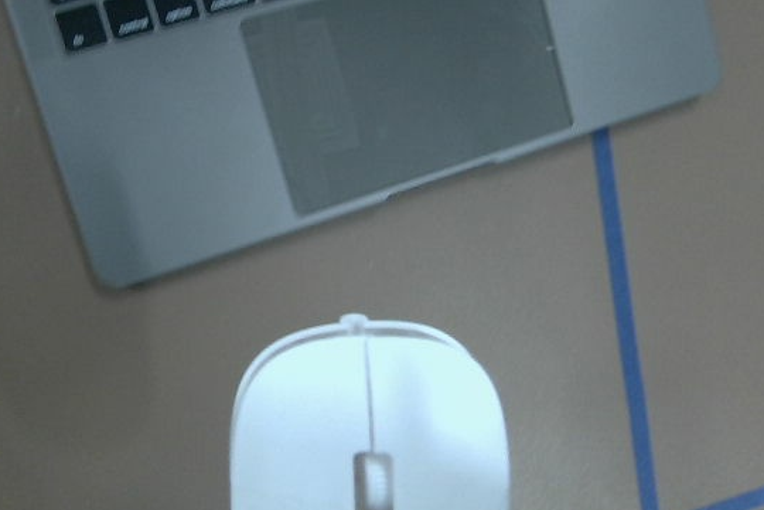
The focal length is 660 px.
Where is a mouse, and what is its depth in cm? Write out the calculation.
Pixel: (365, 397)
Edge pixels: (231, 427), (504, 427)
Size in pixels = 504 − 231 = 273 px
Real size ≈ 4.7 cm
Depth = focal length × real size ÷ size in pixels = 660 × 4.7 ÷ 273 = 11.4 cm
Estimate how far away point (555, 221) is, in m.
0.32
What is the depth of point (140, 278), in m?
0.28
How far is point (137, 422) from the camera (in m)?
0.28
